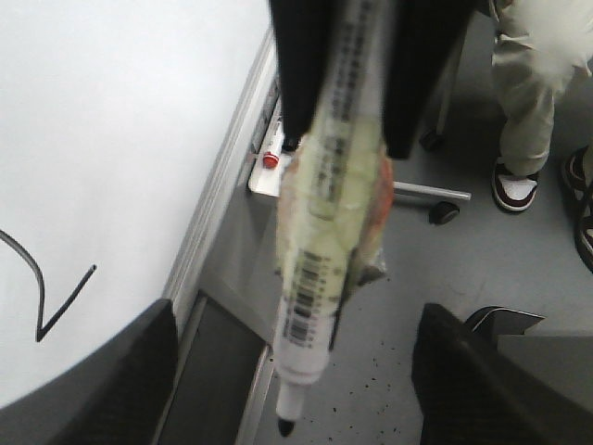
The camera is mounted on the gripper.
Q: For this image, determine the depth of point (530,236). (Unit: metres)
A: Estimated at 1.078 metres.
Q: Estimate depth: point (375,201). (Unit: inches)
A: The depth is 3.8 inches.
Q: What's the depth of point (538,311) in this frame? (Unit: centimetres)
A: It's roughly 100.5 centimetres from the lens.
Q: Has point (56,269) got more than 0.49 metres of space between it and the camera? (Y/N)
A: N
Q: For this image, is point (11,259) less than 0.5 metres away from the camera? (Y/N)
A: Y
